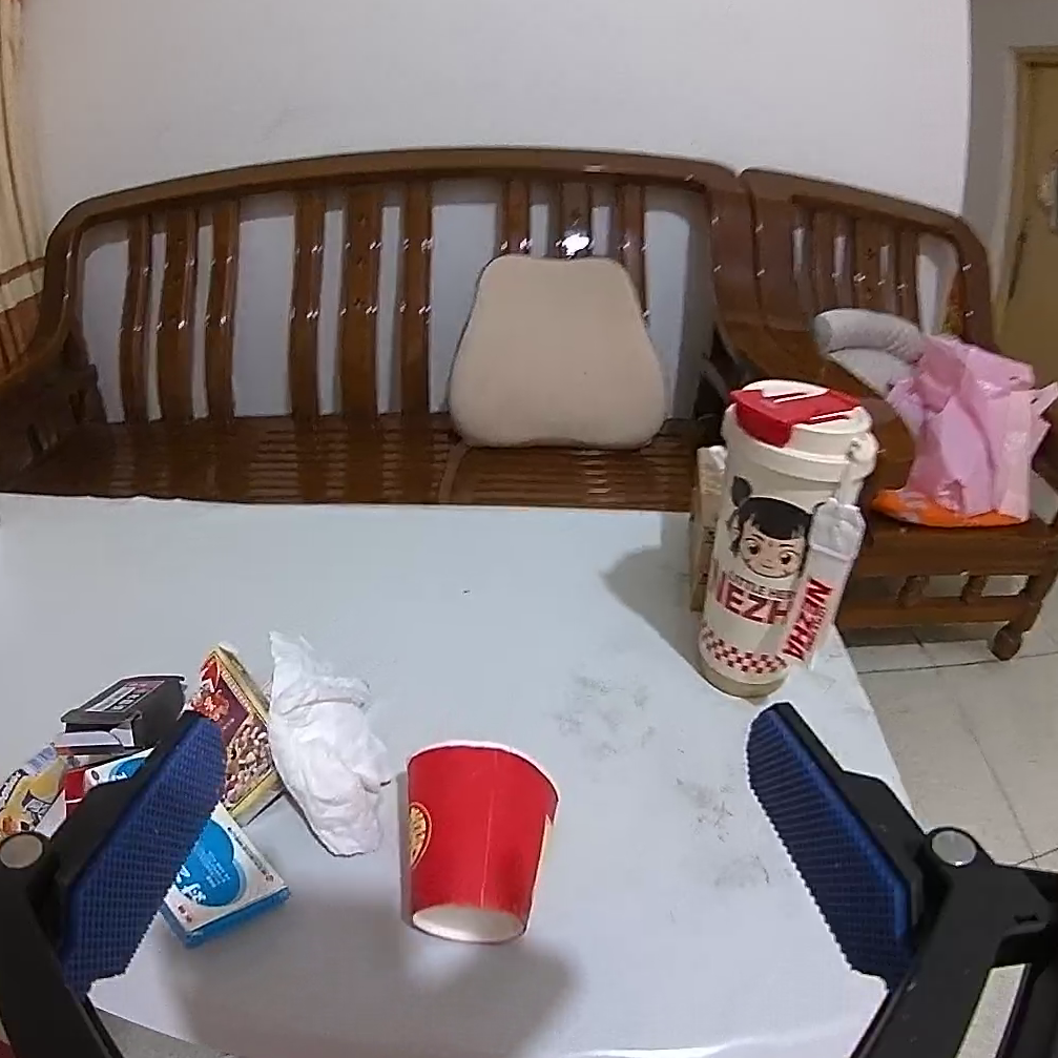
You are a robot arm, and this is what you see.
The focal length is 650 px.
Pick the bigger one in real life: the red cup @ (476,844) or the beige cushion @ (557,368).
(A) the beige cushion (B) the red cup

A

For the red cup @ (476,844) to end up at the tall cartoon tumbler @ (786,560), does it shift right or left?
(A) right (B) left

A

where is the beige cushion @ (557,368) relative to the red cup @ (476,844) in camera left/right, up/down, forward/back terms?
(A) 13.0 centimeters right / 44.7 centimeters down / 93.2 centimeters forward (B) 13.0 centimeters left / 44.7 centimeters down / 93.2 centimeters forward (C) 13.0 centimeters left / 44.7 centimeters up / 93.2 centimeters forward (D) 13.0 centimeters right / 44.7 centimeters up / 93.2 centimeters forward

D

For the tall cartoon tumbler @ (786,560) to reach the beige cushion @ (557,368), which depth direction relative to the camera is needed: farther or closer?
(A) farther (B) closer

A

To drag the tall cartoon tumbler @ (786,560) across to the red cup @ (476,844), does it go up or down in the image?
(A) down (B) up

A

